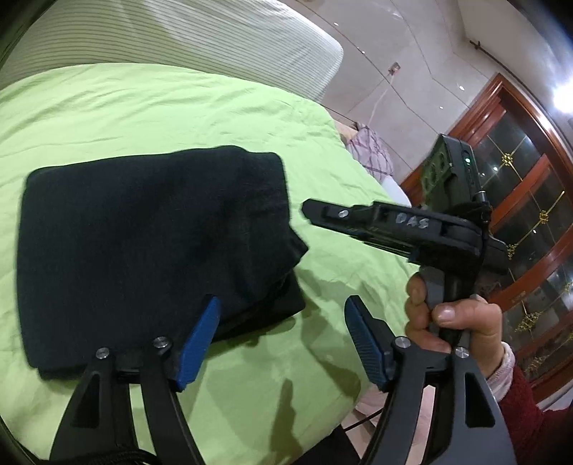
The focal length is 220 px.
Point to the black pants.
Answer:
[143,243]

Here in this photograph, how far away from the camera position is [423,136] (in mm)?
1466

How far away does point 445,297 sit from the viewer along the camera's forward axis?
0.476 ft

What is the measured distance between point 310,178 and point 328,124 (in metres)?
0.361

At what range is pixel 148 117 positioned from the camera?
26.2 centimetres

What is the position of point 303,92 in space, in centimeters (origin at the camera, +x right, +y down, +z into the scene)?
(6.6, -50.5, 64.7)

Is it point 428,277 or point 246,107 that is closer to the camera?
point 428,277

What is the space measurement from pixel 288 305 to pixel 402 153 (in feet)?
6.136

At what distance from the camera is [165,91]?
31.3 cm

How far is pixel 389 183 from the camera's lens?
134.4 centimetres

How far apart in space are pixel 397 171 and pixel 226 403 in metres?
1.987

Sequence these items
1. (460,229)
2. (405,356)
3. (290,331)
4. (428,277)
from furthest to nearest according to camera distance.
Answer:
(290,331) → (428,277) → (460,229) → (405,356)

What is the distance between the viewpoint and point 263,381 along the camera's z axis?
0.553 ft

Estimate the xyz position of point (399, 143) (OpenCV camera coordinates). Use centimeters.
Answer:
(95.6, -78.2, 152.8)

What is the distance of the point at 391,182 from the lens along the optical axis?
134.8cm

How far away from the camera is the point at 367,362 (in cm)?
8.0

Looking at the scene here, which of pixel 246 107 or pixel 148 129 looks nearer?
pixel 148 129

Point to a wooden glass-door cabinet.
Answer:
(519,186)

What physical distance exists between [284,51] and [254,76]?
133mm

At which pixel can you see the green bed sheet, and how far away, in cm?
(161, 107), 29.0 cm
